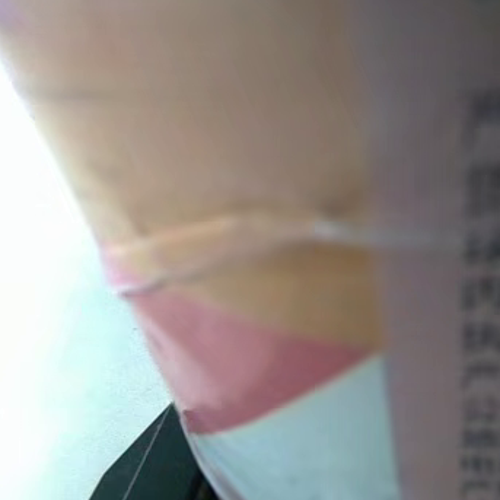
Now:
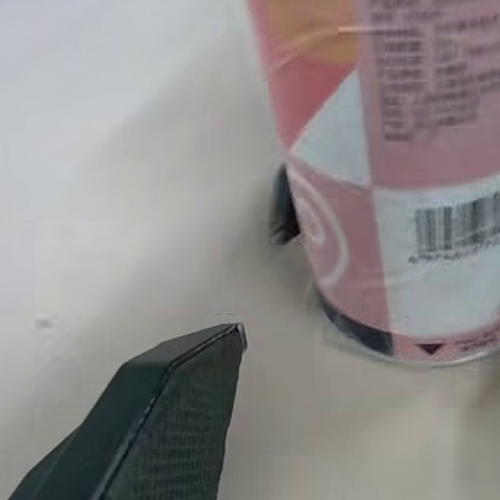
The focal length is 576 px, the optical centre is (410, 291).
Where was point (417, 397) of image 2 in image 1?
out of view
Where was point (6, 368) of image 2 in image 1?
out of view
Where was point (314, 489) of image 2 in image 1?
out of view
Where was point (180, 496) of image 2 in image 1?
on the gripper
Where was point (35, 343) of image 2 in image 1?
out of view
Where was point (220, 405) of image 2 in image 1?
on the gripper
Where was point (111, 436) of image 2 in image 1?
on the gripper
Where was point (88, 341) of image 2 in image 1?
out of view
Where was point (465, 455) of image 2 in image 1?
out of view
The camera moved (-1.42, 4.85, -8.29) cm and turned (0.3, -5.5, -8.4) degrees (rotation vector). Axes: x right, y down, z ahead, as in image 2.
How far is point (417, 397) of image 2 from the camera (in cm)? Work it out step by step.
In image 1: out of view, so can't triangulate
Estimated depth ≈ 12.9 cm
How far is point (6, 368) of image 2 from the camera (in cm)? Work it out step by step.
In image 1: out of view, so can't triangulate
Estimated depth ≈ 14.7 cm
